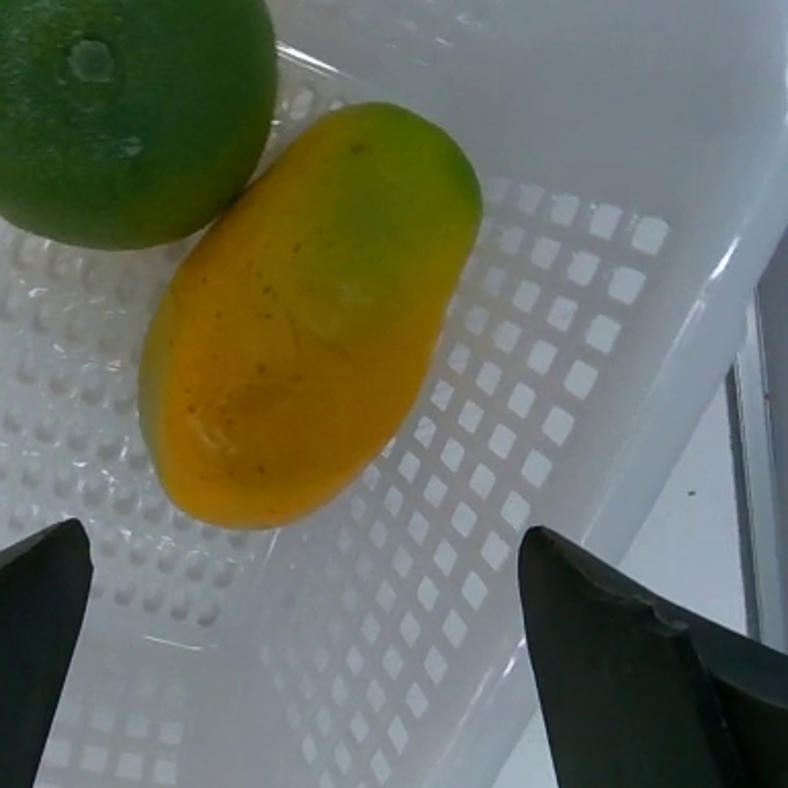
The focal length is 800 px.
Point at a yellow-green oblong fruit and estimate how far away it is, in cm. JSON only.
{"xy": [301, 318], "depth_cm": 17.2}
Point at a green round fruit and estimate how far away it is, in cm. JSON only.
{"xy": [101, 82], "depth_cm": 15.3}
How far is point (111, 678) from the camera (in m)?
0.255
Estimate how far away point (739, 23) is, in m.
0.138
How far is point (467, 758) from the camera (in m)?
0.196
